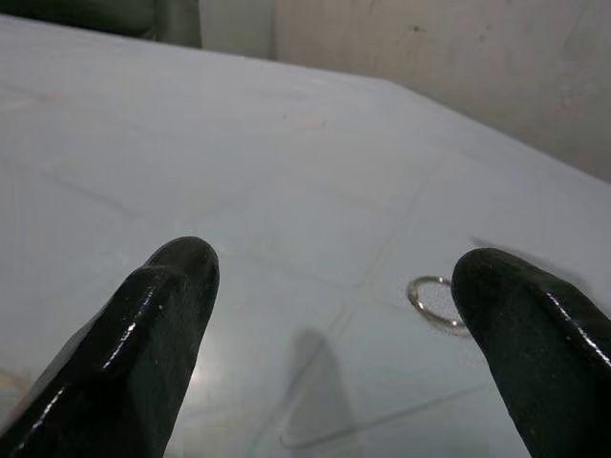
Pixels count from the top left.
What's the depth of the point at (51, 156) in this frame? About 27.2 cm.
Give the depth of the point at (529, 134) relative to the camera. About 84.7 cm.
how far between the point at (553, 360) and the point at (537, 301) About 1.1 cm.
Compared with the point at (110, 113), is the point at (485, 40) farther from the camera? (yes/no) Yes.
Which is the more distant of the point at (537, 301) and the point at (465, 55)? The point at (465, 55).
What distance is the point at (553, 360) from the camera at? About 6.7 cm.
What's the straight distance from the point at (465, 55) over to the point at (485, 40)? About 4.9 cm.
